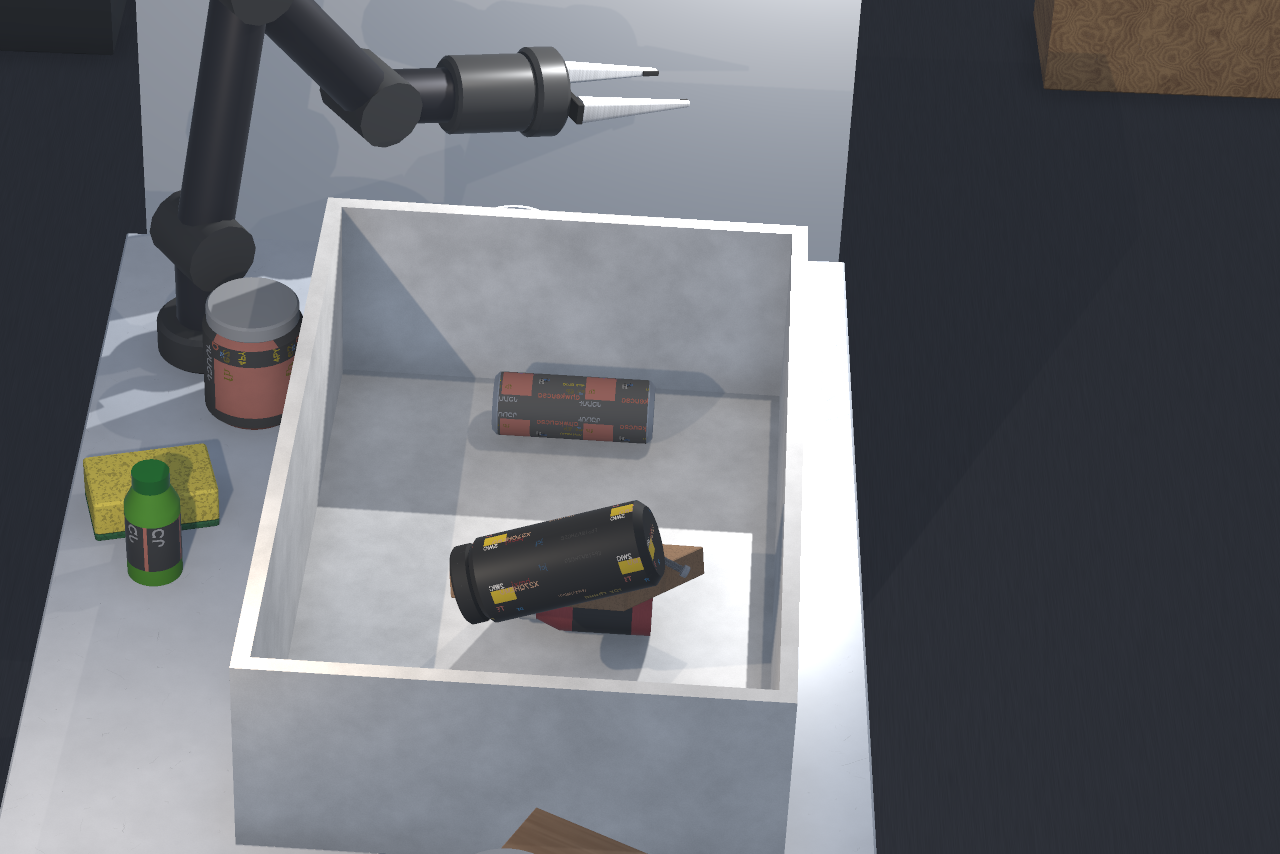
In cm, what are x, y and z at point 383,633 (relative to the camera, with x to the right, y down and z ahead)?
(-20.1, 16.2, 289.9)

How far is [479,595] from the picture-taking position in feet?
8.972

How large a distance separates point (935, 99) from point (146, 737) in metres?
2.314

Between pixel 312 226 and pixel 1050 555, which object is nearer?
pixel 312 226

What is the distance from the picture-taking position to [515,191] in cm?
353.1

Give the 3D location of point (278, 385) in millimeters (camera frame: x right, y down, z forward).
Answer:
(-300, -34, 3080)

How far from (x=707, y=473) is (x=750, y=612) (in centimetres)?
18.1

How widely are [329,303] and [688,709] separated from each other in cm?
58.6

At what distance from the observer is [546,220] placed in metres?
3.072

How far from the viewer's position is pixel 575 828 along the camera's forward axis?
8.498ft

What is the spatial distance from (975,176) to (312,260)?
63.22 inches

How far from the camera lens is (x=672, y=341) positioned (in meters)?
3.140

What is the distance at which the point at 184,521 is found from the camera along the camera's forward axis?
2.990 meters

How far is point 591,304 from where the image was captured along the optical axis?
10.239 feet

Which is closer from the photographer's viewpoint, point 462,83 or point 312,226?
point 462,83

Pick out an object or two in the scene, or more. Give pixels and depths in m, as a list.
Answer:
- jar (557, 563): 2.720 m

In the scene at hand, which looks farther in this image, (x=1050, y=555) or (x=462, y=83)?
(x=1050, y=555)

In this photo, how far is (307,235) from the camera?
356.5cm
